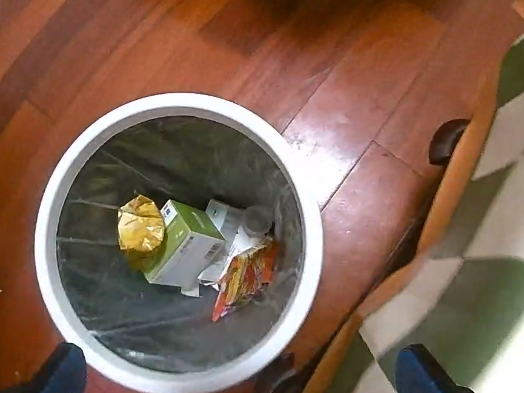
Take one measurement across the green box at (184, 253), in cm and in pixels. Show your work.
Actual span ≈ 10.0 cm
Edge pixels: (173, 286), (200, 209)
Span in pixels = √((200 − 173)² + (286 − 209)²) = 82 px
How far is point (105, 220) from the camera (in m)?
0.374
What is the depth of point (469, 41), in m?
0.524
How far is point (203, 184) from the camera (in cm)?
44.2
